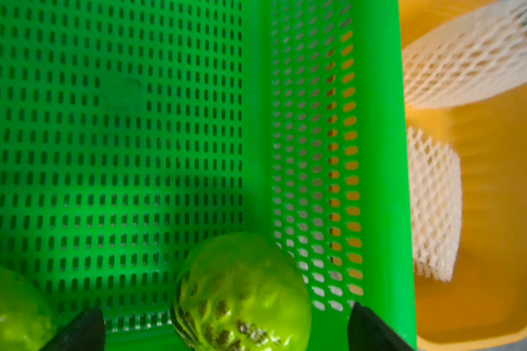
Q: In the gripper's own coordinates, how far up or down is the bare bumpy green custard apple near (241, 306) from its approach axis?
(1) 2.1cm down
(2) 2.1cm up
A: (1)
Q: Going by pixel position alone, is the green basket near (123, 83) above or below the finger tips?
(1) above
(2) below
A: (1)
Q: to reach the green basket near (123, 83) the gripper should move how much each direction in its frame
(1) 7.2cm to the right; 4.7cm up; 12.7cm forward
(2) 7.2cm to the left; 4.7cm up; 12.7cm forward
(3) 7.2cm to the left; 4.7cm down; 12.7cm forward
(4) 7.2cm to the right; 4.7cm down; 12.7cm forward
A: (2)
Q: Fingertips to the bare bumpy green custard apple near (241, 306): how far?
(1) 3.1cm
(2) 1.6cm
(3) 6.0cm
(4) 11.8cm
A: (1)
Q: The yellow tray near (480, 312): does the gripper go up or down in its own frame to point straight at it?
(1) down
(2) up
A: (1)
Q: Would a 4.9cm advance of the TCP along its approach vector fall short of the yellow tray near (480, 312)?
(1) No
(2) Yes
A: (2)
